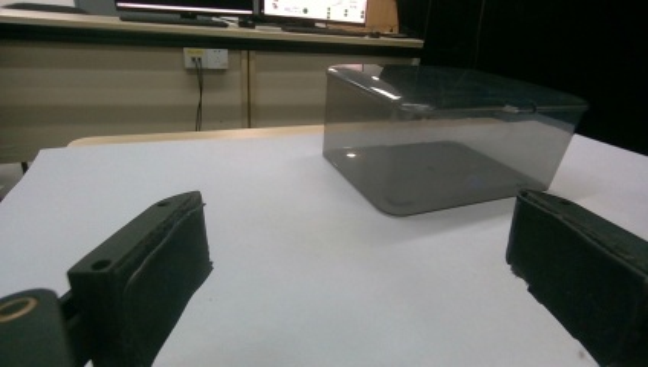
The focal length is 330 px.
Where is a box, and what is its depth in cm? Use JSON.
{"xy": [447, 136], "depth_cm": 27.0}
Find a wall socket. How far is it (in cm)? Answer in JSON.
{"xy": [213, 57], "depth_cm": 133.2}
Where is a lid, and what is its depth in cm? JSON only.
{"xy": [424, 87], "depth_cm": 29.9}
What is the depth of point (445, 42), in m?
1.395
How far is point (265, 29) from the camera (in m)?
1.505
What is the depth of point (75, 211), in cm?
26.6
